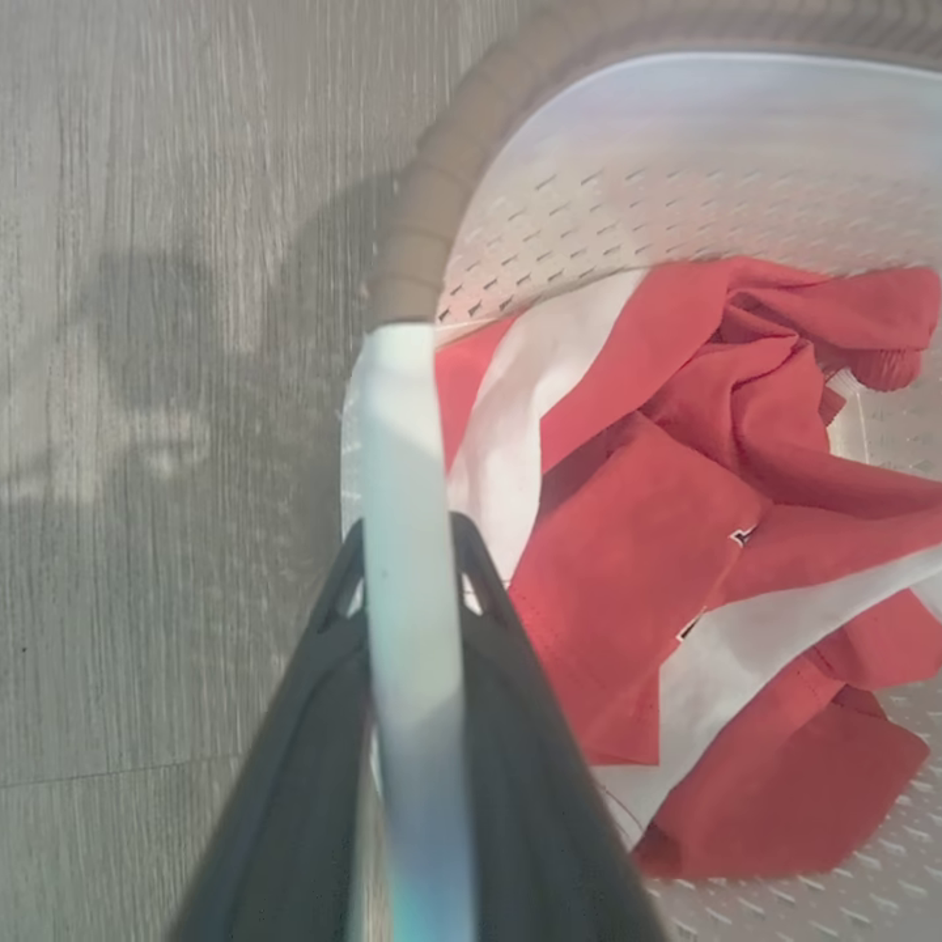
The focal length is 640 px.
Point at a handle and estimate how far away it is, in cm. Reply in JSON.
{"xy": [411, 458], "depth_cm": 8.0}
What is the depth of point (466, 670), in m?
0.072
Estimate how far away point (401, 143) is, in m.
0.241
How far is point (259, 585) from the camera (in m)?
0.225
